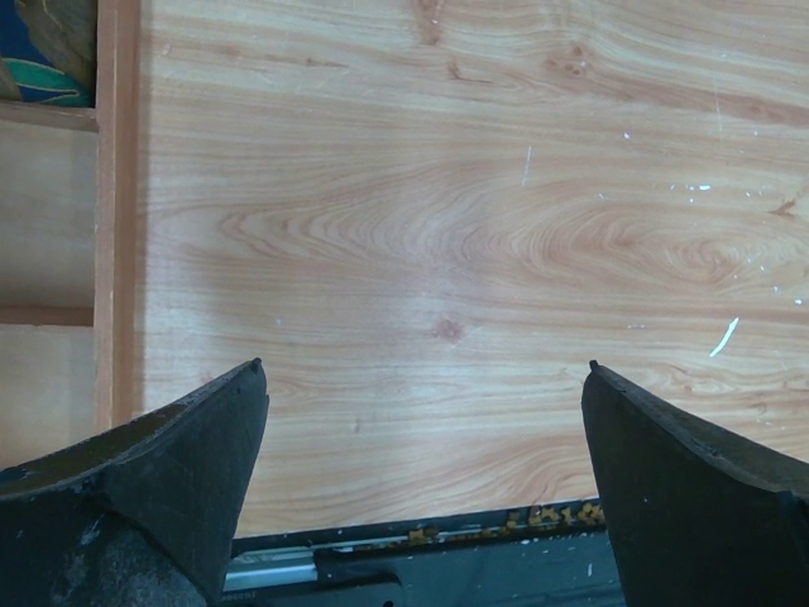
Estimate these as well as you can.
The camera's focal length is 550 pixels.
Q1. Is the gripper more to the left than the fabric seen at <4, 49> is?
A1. no

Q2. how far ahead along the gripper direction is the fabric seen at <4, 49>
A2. ~93 mm

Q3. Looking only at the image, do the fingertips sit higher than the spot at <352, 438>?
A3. yes

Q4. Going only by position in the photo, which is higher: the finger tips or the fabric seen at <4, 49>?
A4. the fabric seen at <4, 49>

